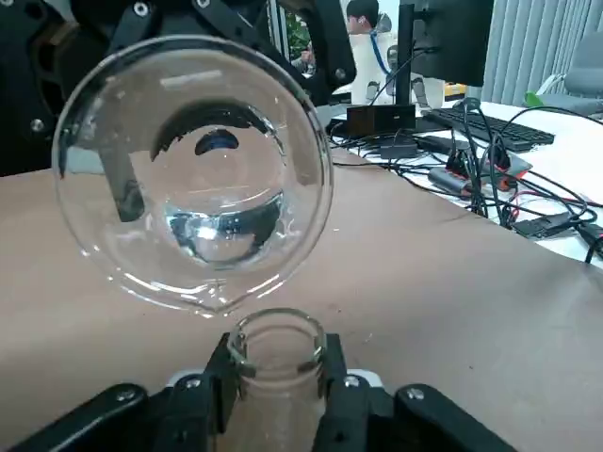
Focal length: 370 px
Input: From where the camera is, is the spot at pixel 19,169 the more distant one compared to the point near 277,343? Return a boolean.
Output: true
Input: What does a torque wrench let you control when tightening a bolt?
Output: How much torque is applied
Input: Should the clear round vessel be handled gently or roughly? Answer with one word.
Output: Gently
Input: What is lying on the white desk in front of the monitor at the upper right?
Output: It is a black computer keyboard.
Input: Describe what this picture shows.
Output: Black grippers hold clear round containers over a brown surface, with a white desk covered in cables and computer equipment in the background.
